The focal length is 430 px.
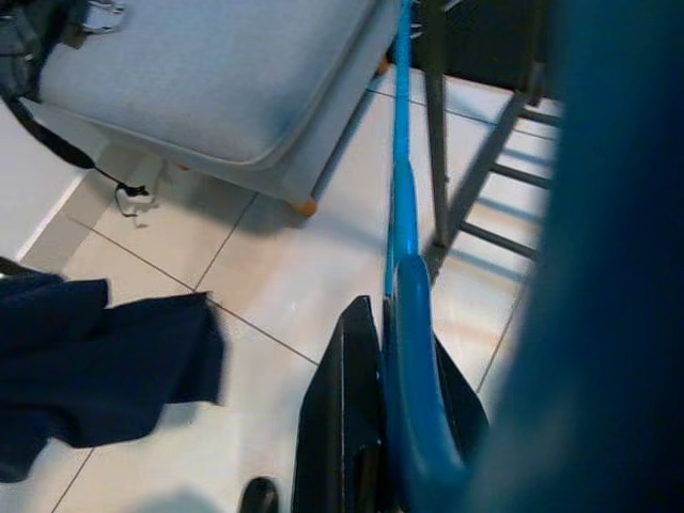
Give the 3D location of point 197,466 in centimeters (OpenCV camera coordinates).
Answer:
(-24.7, 37.5, 73.2)

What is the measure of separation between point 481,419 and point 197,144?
22.65 inches

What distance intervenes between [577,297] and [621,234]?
0.011 m

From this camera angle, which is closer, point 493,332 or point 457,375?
point 457,375

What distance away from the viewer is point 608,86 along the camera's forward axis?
0.207 ft

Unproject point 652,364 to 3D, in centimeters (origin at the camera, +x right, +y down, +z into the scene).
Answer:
(4.2, 1.6, 5.8)

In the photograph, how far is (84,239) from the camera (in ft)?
3.311

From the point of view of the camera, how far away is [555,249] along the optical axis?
68 mm

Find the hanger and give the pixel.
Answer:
(403, 213)

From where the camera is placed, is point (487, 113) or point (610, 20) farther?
point (487, 113)

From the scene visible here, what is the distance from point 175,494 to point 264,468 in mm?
164

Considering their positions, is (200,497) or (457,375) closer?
(457,375)

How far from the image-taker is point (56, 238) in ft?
3.238

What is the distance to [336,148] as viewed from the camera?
0.936 m

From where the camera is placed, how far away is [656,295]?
58 mm

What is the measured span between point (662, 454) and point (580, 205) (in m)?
0.036

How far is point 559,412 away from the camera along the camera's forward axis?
0.064m

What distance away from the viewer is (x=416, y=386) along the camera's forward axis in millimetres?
64
